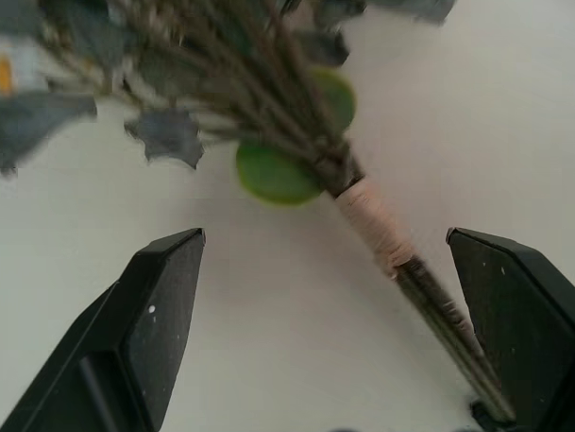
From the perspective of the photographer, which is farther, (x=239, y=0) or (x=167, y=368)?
(x=239, y=0)

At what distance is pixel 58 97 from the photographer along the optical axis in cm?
12.6

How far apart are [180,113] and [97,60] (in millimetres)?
30

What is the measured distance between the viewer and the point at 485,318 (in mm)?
84

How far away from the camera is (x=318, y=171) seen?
12.1 cm

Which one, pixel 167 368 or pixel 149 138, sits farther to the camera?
pixel 149 138

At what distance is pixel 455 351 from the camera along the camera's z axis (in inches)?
4.81

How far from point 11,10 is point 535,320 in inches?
6.16

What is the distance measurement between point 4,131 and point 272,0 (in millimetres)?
99

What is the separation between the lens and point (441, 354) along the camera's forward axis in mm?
128

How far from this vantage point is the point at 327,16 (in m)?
0.131

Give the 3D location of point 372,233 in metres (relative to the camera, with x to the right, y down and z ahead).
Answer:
(0.027, 0.005, 0.120)

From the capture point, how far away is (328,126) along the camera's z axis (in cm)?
11.7

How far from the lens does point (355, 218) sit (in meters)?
0.121

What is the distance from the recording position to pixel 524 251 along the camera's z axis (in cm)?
7.5

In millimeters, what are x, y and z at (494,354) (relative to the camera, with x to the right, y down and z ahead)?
(45, 30, 80)

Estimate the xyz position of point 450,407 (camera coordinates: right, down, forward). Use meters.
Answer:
(0.056, 0.066, 0.127)

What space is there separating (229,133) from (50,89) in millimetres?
64

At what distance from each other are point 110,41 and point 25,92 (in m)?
0.038

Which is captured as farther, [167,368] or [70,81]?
[70,81]
